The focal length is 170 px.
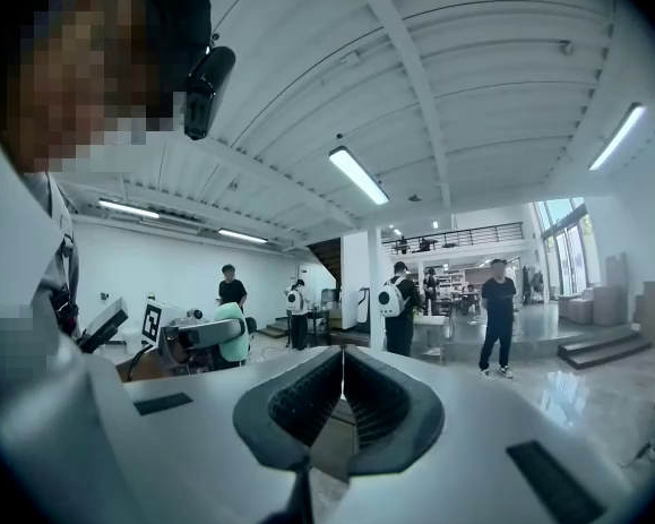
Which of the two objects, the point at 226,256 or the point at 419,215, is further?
the point at 226,256

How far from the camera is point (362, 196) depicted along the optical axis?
279.2cm

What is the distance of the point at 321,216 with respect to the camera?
351.8cm

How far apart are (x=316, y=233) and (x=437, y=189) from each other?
3.02 m

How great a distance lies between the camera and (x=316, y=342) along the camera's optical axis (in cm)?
360.6

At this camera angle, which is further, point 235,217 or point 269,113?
point 235,217

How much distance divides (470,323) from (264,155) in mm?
5674

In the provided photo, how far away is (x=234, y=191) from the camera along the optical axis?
8.345ft

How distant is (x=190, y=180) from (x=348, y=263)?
355.5 centimetres

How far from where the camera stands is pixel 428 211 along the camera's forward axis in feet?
9.27

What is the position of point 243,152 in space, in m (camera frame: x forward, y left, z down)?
(1.729, 0.999, -1.282)

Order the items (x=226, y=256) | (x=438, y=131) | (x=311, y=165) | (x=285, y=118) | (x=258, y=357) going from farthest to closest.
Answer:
(x=226, y=256) > (x=258, y=357) > (x=311, y=165) > (x=285, y=118) > (x=438, y=131)

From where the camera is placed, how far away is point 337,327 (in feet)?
13.16

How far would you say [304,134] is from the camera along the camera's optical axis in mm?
1531

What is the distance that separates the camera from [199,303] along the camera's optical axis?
3856mm

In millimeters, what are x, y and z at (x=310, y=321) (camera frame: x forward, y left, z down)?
(3911, 409, 1410)

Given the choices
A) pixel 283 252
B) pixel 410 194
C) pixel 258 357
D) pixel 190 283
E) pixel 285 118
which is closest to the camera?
pixel 285 118

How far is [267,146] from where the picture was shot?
1.68 m

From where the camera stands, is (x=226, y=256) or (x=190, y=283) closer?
(x=190, y=283)

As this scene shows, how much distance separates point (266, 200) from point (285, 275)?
3.40 meters

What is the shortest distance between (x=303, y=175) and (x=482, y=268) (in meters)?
7.88

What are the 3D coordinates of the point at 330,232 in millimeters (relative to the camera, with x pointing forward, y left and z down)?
(4178, -79, -725)

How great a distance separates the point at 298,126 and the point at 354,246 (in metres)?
3.19
